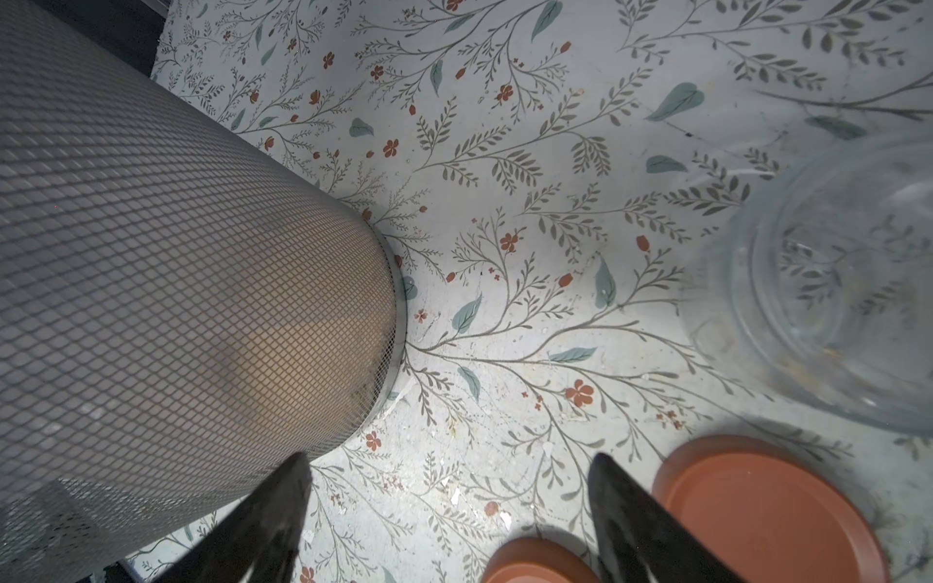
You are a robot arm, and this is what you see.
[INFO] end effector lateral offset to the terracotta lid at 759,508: Right 143 millimeters.
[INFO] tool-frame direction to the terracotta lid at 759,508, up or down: Down.
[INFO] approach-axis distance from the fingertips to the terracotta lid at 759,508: 32 millimeters.
